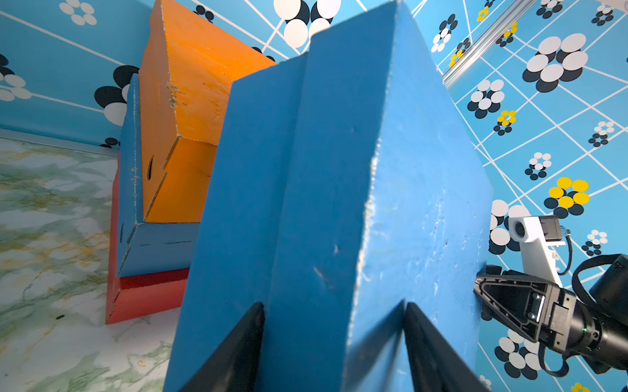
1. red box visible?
yes
